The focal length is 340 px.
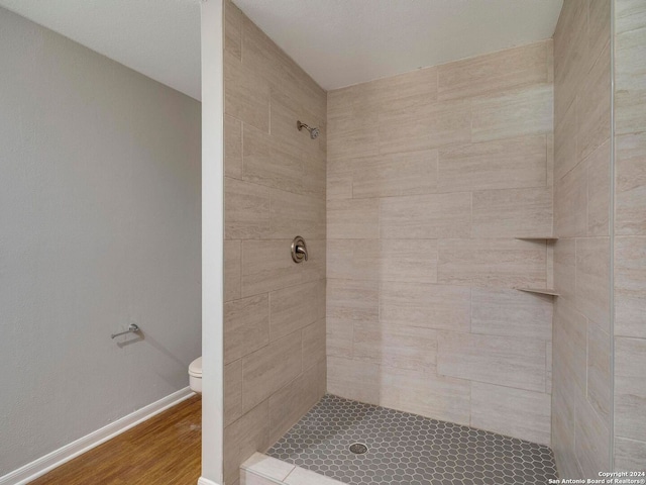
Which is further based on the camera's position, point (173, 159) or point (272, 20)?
point (173, 159)

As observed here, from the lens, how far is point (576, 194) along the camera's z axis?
4.54 feet

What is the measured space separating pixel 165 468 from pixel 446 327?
181 cm

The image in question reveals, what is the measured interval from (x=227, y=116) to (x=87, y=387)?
1.82 m

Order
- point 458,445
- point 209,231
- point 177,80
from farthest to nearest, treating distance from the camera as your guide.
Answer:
point 177,80 > point 458,445 > point 209,231

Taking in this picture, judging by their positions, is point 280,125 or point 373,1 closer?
point 373,1

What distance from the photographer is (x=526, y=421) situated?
192cm

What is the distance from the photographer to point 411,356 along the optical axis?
7.26ft

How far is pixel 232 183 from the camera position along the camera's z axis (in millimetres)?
1593

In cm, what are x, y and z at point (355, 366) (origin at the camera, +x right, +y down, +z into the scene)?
(23, 88, 240)

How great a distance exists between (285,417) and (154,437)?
887mm

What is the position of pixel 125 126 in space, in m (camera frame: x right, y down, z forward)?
(-1.32, -0.77, 2.26)

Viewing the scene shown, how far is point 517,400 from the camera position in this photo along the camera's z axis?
6.36ft

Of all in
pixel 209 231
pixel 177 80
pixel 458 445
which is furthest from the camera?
pixel 177 80

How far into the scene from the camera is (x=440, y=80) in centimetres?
213

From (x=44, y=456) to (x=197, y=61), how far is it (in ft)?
7.98

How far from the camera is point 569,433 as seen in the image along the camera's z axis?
57.2 inches

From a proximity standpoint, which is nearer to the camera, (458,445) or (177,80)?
(458,445)

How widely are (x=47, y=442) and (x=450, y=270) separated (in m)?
2.48

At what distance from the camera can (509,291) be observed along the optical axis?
6.43 feet

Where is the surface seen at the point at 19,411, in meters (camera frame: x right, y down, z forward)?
(-1.55, 0.86, 1.72)

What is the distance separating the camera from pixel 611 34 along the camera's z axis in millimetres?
1009

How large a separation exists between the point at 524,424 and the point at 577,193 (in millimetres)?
1366
